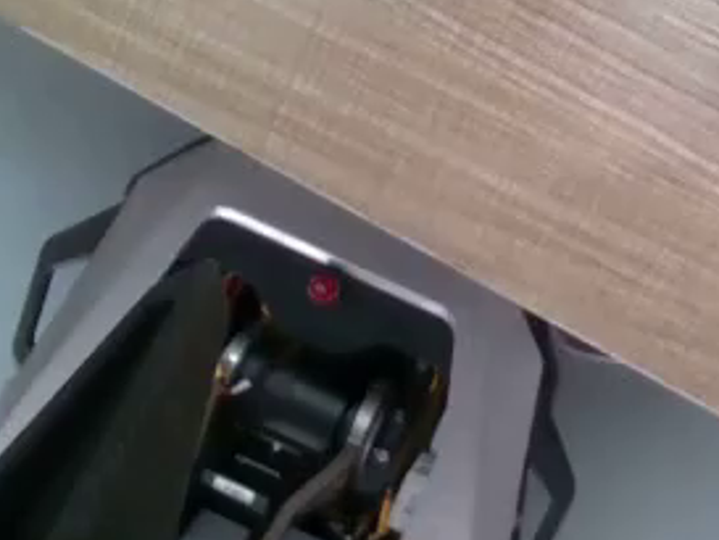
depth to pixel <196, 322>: 0.12 m
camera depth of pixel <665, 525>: 1.02 m
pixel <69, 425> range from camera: 0.09 m
